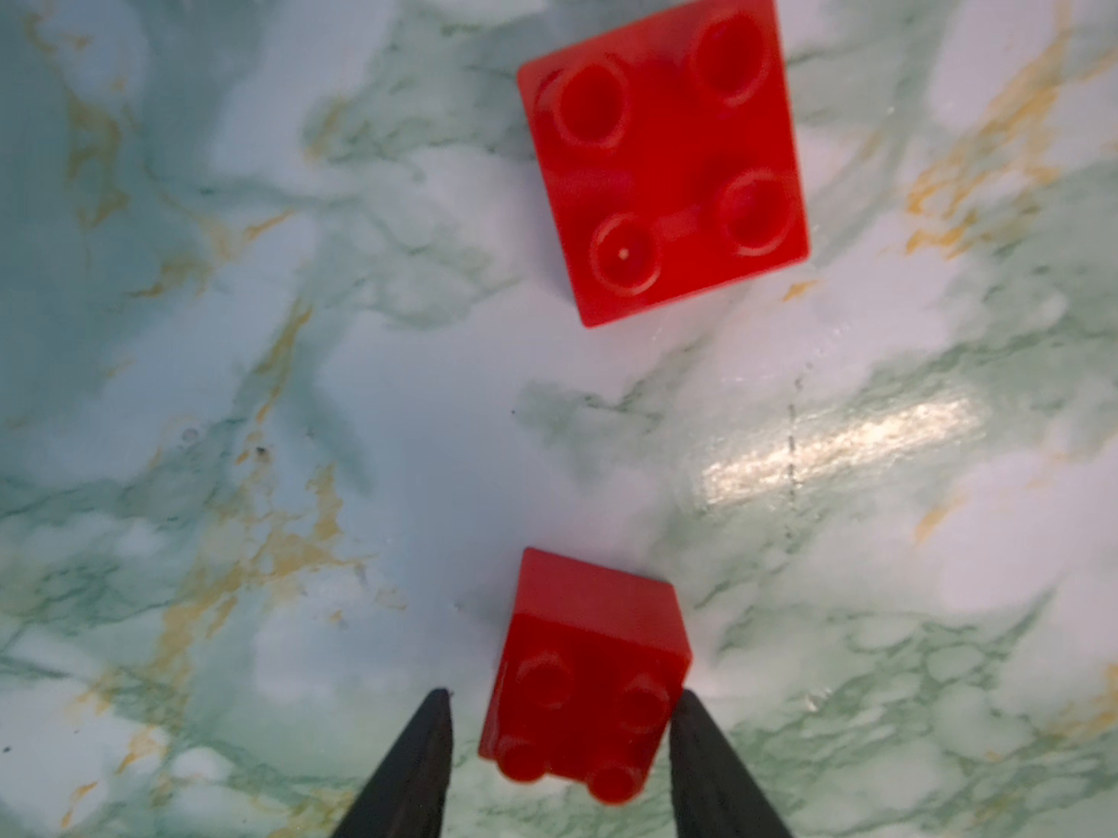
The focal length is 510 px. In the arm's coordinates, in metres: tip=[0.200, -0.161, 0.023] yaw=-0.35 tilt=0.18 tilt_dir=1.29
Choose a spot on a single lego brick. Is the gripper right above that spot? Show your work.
Single lego brick: pixel (585, 679)
Spot straight below the gripper: (549, 718)
Offset right in the image ~ 0.006 m
Offset up in the image ~ 0.012 m
Image right, in the arm's axes = (cos(yaw), sin(yaw)) = (cos(-0.35), sin(-0.35)) = (0.939, -0.343)
Image up, in the arm's axes = (-sin(yaw), cos(yaw)) = (0.343, 0.939)
Move = offset right * image right + offset up * image up = 0.006 * (0.939, -0.343) + 0.012 * (0.343, 0.939) = (0.010, 0.009) m
New position = tip + move = (0.200, -0.161) + (0.010, 0.009) = (0.210, -0.152) m
Length of the move = sqrt(0.010**2 + 0.009**2) = 0.013 m
Lined up (within 0.02 m)? 0.013 < 0.02, so yes
